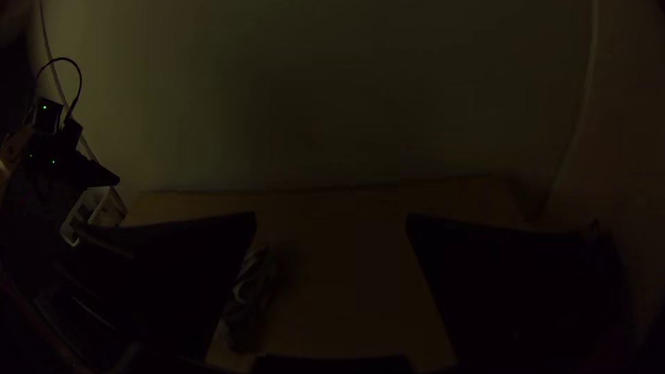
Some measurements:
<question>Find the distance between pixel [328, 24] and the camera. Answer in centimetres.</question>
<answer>Approximately 33.8 centimetres.</answer>
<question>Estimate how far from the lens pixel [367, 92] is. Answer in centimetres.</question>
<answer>Roughly 42.0 centimetres.</answer>
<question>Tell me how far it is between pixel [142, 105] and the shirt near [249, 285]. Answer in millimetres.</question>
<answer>~554 millimetres</answer>
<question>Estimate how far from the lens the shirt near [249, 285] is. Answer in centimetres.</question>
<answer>38.8 centimetres, roughly.</answer>
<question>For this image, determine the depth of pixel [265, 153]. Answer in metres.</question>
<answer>It's about 0.550 metres away.</answer>
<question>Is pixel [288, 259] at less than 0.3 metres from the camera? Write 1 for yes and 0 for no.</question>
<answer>0</answer>
